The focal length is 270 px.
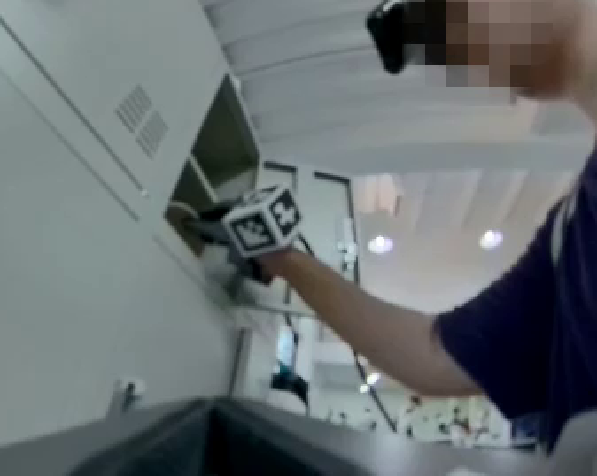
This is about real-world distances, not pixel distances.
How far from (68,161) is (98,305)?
0.120 meters

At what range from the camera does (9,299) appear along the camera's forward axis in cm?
9.6

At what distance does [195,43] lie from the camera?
0.389 m

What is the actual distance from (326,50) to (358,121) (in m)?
0.528

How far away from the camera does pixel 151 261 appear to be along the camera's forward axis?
0.805 feet

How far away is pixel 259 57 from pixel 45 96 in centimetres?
162.7

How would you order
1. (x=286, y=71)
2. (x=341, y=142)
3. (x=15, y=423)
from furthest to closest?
(x=341, y=142) > (x=286, y=71) > (x=15, y=423)

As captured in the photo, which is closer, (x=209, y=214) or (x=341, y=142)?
(x=209, y=214)

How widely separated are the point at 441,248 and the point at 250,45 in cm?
543.7

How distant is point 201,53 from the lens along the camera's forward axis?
0.406 metres

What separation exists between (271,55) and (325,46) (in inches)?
11.89

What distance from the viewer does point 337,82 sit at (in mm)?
1613

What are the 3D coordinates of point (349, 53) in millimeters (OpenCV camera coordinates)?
(344, -1037, 1450)

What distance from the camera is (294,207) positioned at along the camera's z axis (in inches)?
14.83

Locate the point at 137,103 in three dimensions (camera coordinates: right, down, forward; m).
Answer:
(-0.161, -0.152, 0.238)

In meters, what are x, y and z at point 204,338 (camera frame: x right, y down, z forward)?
(-0.127, 0.144, 0.344)

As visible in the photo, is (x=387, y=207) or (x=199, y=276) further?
(x=387, y=207)

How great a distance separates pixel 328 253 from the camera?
0.609 m

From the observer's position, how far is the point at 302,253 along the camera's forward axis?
40.4 cm

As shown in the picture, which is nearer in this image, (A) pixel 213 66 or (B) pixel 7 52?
(B) pixel 7 52

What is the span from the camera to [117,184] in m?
0.204

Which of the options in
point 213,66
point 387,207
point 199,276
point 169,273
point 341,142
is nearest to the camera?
point 169,273

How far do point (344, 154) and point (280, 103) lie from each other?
1.720 feet
